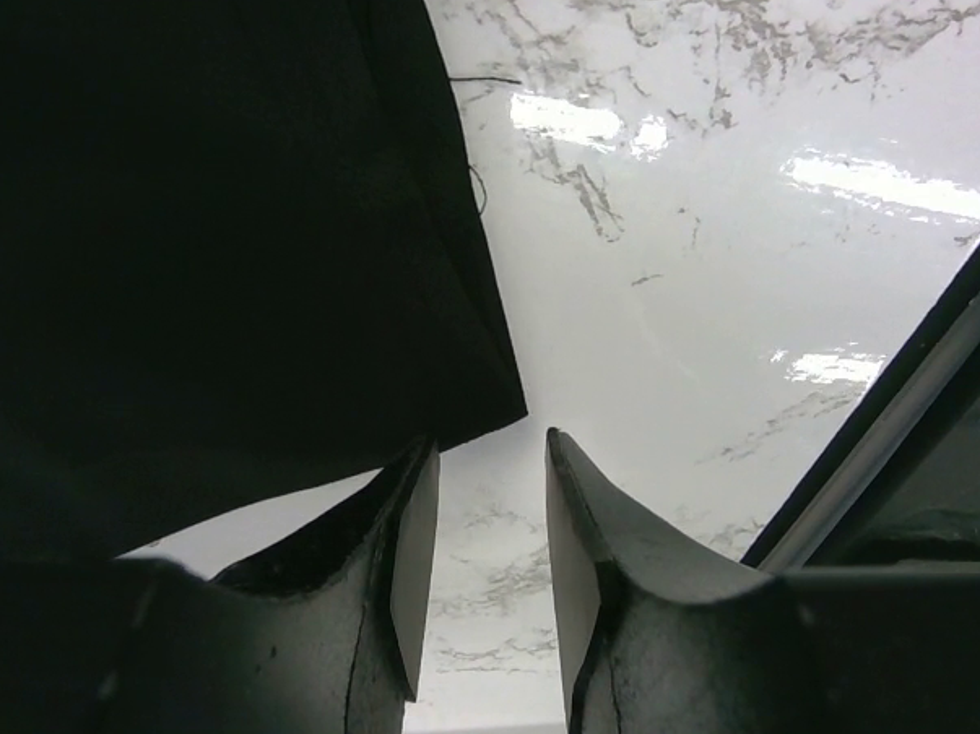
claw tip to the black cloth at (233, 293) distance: 6.5 cm
